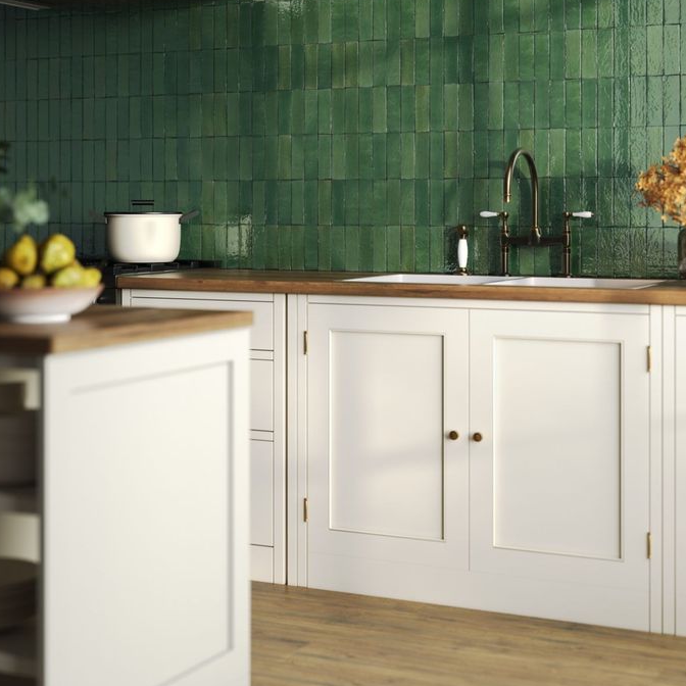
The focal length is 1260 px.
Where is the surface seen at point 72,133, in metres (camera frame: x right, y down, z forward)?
(-1.07, -0.83, 4.99)

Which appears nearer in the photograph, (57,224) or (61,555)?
(61,555)

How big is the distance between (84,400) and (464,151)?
229 cm

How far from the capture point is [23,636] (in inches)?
94.7

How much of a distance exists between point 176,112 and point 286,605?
2.00 m

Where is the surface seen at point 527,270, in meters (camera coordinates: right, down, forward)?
(0.61, -0.24, 4.18)

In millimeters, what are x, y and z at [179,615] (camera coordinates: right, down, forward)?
(-328, 544, 2522)

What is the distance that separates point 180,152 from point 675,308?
2.16 m

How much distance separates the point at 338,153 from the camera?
4.46 m

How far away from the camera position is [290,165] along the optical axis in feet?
15.0

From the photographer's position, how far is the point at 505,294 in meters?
3.50

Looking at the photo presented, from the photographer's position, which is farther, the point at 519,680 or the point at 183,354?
the point at 519,680

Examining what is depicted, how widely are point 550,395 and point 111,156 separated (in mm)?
2221

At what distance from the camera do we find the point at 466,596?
3.65 metres

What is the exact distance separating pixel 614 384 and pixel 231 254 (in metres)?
1.76

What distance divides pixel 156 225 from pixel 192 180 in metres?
0.40

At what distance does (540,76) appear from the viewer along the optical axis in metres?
4.10

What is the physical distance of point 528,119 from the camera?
4.13 metres

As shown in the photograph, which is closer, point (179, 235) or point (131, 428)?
point (131, 428)

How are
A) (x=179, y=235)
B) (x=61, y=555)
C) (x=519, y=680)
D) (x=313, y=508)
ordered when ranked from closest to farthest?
(x=61, y=555) < (x=519, y=680) < (x=313, y=508) < (x=179, y=235)

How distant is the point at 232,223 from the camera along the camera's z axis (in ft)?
15.4

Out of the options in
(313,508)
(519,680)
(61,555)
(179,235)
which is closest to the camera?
(61,555)

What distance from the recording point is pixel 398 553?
374cm
